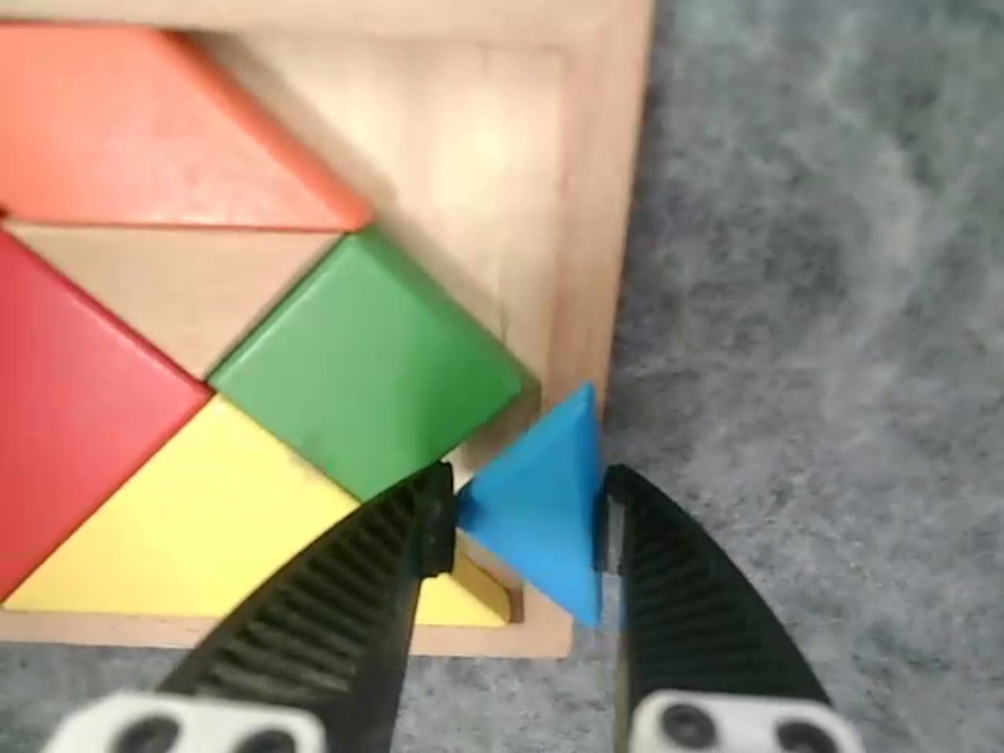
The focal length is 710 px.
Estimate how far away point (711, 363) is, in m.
0.12
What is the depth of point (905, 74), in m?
0.10
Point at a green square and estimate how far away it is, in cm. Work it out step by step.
Pixel: (369, 369)
Endpoints: (286, 296), (447, 452)
Span in pixels = √((447 - 286)² + (452 - 296)²) = 224 px
Physical span ≈ 3.6 cm
Distance = focal length · physical span / span in pixels = 710 · 3.6 / 224 = 11.4 cm
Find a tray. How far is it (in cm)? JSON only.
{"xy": [604, 204], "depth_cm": 10.1}
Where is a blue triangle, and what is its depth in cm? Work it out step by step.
Pixel: (542, 472)
Endpoints: (460, 501), (598, 505)
Span in pixels = √((598 - 460)² + (505 - 501)²) = 138 px
Physical span ≈ 2.3 cm
Distance = focal length · physical span / span in pixels = 710 · 2.3 / 138 = 11.8 cm
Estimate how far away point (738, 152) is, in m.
0.10
